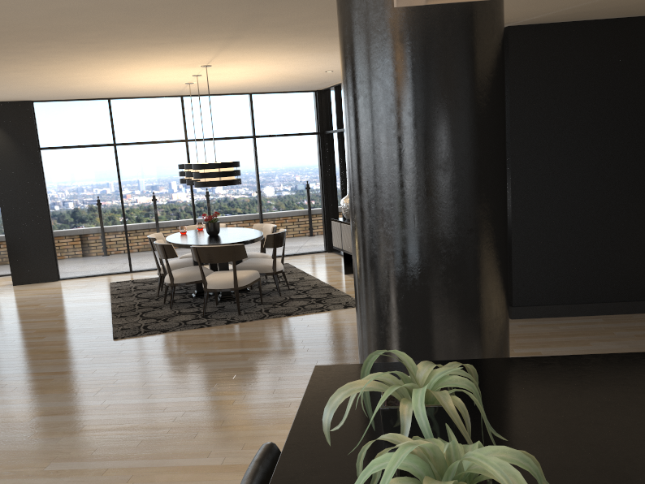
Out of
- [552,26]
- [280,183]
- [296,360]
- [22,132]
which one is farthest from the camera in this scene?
[280,183]

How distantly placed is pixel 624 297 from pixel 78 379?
199 inches

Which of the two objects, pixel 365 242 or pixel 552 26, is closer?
pixel 365 242

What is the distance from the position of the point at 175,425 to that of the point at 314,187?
8.08 m

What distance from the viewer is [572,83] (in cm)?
662

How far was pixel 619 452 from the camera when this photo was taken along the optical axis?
144 centimetres

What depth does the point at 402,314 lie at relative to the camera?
313 cm

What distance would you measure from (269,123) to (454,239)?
30.7 feet

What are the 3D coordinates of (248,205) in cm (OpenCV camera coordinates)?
(-123, -61, 1220)

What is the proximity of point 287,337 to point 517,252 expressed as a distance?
2.36 meters

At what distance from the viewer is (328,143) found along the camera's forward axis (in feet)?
40.3

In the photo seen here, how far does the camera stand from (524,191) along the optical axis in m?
6.78

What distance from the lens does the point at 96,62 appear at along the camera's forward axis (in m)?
7.46

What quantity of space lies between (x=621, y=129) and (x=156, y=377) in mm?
4713

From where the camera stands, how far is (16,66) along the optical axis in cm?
748

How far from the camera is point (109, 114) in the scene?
1150 centimetres

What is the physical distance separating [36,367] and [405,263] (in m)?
4.56

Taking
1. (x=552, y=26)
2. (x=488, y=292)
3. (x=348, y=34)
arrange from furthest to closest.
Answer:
1. (x=552, y=26)
2. (x=488, y=292)
3. (x=348, y=34)

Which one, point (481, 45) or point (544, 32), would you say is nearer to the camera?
point (481, 45)

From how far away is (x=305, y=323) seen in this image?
7.38 metres

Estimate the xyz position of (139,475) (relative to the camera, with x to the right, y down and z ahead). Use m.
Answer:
(-1.04, 1.32, 4.00)

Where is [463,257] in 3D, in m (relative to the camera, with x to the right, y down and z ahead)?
(0.63, 0.07, 3.16)

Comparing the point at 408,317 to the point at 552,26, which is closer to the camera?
the point at 408,317
